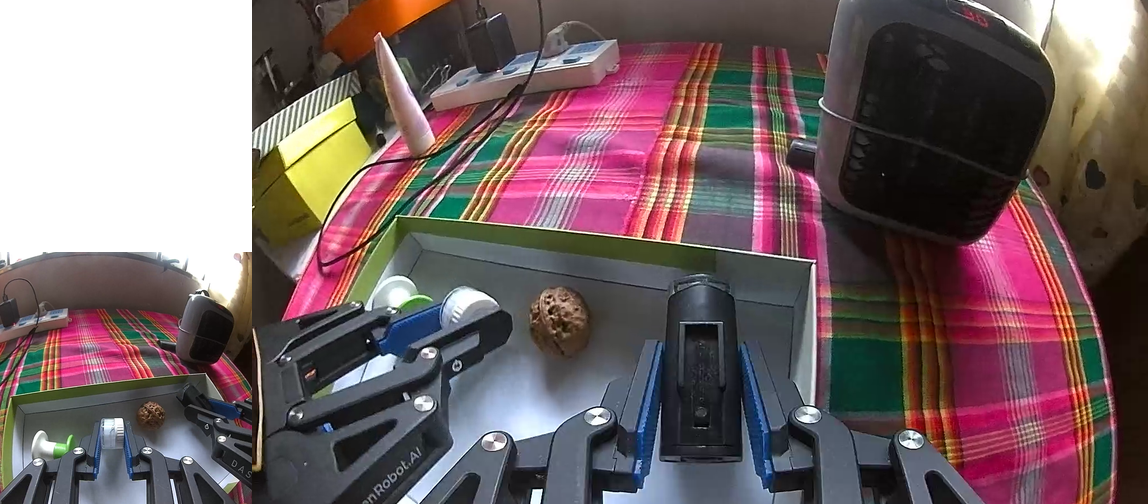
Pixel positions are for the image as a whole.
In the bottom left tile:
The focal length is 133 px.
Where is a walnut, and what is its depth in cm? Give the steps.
Pixel: (151, 416)
Edge pixels: (148, 428), (153, 401)
Span in pixels = √((153 − 148)² + (428 − 401)²) = 27 px
Actual span ≈ 2.7 cm
Depth = focal length × actual span ÷ span in pixels = 133 × 2.7 ÷ 27 = 13.3 cm
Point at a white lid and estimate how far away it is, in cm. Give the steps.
Pixel: (112, 433)
Edge pixels: (100, 433), (124, 433)
Span in pixels = 124 − 100 = 24 px
Actual span ≈ 1.9 cm
Depth = focal length × actual span ÷ span in pixels = 133 × 1.9 ÷ 24 = 10.5 cm
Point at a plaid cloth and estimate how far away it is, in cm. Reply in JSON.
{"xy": [90, 357], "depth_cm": 20.2}
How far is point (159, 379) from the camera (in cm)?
13.8
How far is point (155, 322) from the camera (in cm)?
33.5
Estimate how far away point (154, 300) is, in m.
0.424
